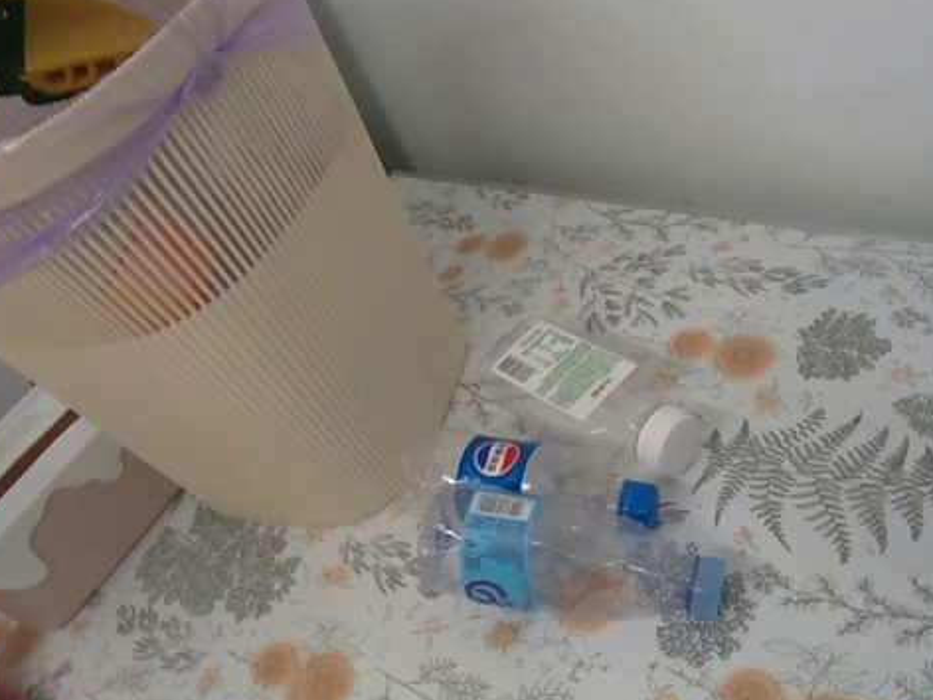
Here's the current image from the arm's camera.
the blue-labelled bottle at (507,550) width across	6.3 centimeters
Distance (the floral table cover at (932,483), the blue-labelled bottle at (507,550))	23.1 centimeters
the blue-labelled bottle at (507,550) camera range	39.9 centimeters
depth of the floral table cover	41.7 centimeters
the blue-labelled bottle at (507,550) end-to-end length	16.7 centimeters
